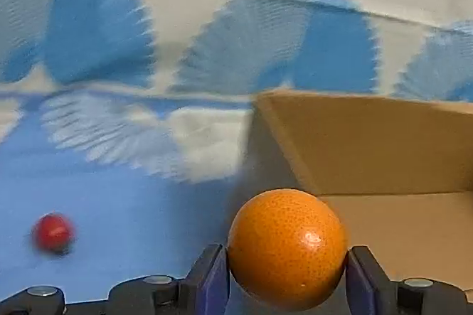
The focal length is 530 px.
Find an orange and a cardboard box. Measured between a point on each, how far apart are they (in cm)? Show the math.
Orange: at (287, 244), depth ≈ 14.4 cm
Cardboard box: at (465, 195), depth ≈ 54.5 cm
Gap in the image plane ≈ 19.2 cm
Depth gap = 54.5 - 14.4 = 40.1 cm
Distance = √(gap in the image plane² + depth gap²) = √(19.2² + 40.1²) = 44.5 cm
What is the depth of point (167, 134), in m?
0.559
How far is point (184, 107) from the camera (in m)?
0.620
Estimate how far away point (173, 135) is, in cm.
55.7
